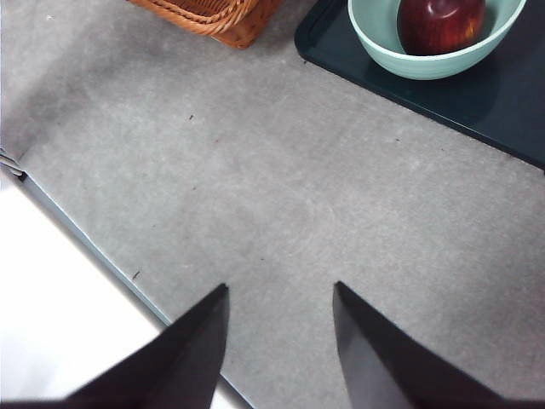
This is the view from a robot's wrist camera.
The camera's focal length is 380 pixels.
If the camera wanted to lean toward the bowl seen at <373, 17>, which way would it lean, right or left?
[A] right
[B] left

A

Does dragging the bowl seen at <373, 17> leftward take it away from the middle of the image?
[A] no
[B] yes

A

